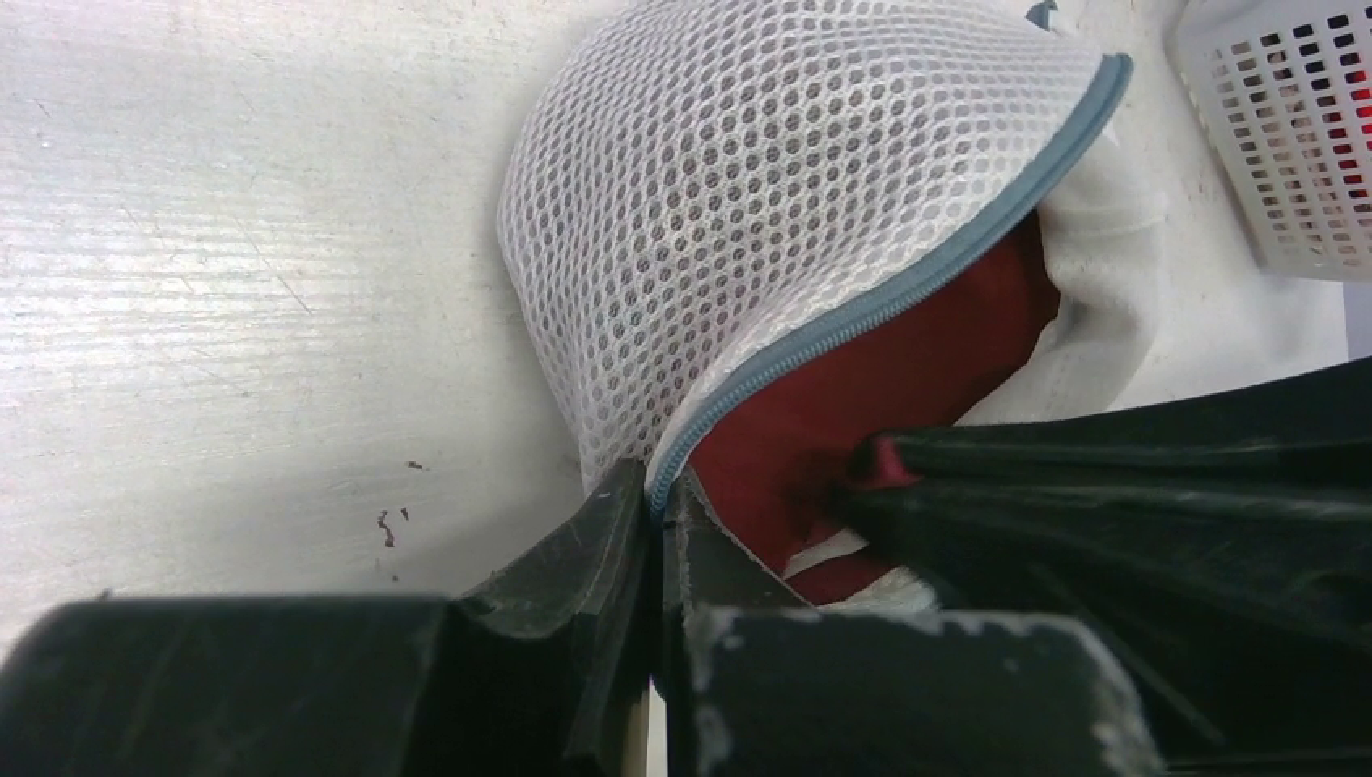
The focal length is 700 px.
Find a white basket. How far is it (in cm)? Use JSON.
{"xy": [1274, 57], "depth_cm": 36.2}
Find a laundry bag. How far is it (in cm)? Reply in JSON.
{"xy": [830, 214], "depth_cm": 12.4}
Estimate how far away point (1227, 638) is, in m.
0.11
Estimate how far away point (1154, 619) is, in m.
0.12
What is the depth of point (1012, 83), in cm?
11.9
